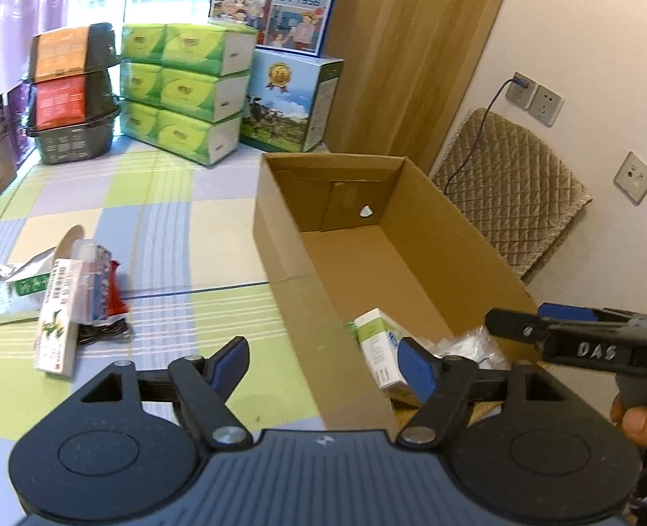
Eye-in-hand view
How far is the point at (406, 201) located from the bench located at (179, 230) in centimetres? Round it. Close to 32 centimetres.
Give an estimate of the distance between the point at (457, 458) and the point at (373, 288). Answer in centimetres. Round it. Roughly 38 centimetres in a straight line.
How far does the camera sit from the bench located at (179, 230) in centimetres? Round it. Maybe 42 centimetres.
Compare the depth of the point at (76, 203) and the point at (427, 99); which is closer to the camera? The point at (76, 203) is closest.
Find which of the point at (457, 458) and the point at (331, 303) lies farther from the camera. The farther one is the point at (331, 303).
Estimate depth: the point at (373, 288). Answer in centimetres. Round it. It's 42 centimetres away.
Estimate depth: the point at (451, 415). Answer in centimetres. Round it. The camera is 7 centimetres from the point at (451, 415).
